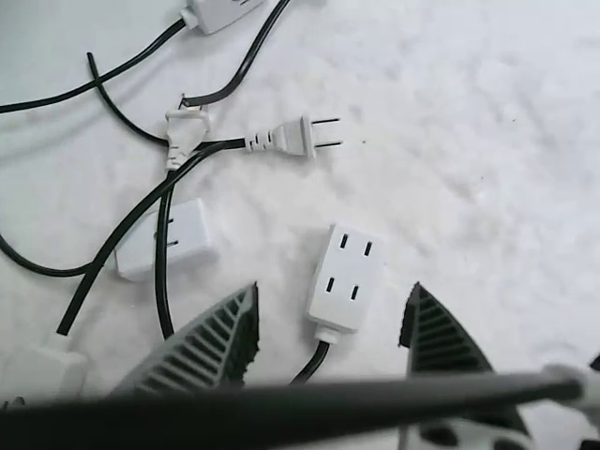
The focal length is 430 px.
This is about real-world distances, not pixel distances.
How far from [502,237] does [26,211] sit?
23.5 centimetres

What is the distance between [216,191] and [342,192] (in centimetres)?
6.3

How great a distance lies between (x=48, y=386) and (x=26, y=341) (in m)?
0.04

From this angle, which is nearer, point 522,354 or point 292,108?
point 522,354

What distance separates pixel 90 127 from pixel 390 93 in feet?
0.52

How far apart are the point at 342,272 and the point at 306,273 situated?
0.81 inches

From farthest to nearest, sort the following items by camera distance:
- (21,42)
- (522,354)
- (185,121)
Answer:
(21,42)
(185,121)
(522,354)

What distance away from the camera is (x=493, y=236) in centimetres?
19.2

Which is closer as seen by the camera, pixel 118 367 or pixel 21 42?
pixel 118 367

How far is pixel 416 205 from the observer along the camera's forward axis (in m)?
0.20

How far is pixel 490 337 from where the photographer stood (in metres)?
0.18

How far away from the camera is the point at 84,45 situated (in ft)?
0.79

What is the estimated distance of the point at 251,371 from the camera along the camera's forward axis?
0.19m

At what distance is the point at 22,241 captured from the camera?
0.725 feet

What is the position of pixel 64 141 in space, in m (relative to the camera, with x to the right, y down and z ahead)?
(-0.122, -0.042, 0.230)

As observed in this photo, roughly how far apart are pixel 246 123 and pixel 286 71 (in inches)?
1.30

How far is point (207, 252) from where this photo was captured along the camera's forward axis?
19.1 centimetres

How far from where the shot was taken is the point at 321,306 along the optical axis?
0.18m

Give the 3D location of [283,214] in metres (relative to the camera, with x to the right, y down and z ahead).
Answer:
(-0.004, -0.003, 0.206)

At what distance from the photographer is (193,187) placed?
8.41 inches

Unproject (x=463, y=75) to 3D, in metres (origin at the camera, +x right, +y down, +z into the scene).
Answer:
(0.082, -0.069, 0.205)

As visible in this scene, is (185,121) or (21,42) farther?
(21,42)

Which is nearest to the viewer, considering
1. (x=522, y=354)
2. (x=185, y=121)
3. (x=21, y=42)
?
(x=522, y=354)
